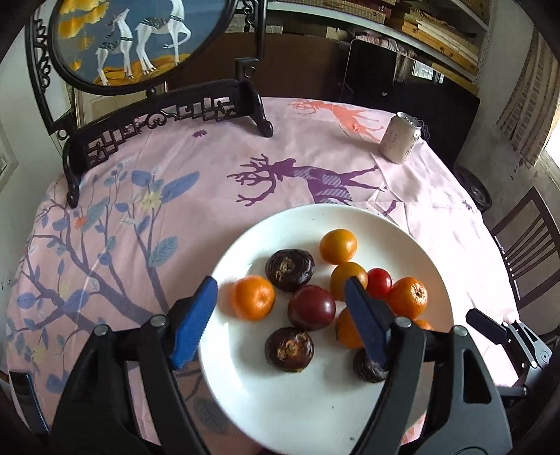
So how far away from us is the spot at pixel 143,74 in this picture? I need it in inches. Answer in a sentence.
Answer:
From the lens, the spot at pixel 143,74 is about 8.8in away.
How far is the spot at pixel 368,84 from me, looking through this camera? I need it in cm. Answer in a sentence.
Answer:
In camera coordinates, the spot at pixel 368,84 has a depth of 216.3cm.
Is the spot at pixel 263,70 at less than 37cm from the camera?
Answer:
No.
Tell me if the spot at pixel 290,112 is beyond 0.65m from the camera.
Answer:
No.
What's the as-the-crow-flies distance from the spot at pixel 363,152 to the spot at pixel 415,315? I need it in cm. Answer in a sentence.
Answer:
Measured in 3D, the distance from the spot at pixel 363,152 to the spot at pixel 415,315 is 30.1cm.
